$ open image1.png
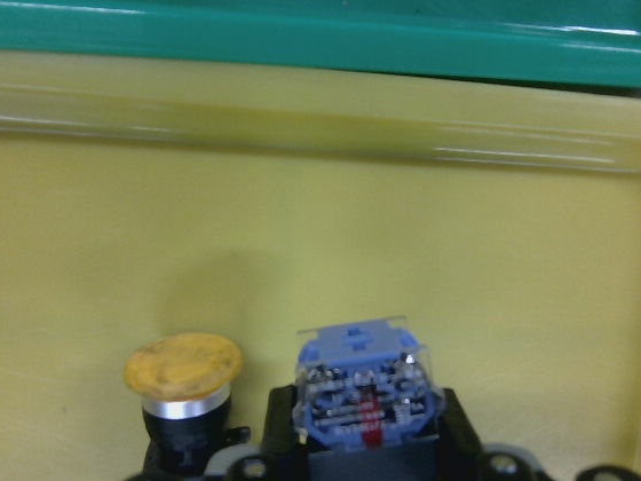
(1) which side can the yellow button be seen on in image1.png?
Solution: left
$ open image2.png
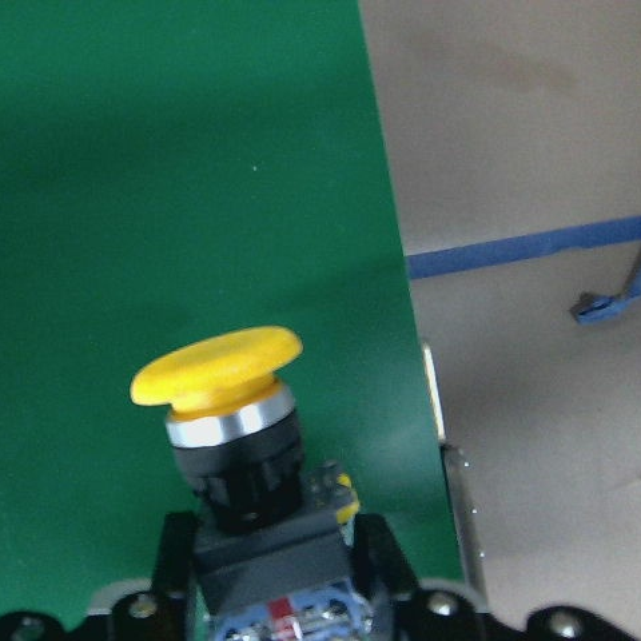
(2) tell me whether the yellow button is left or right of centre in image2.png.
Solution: left
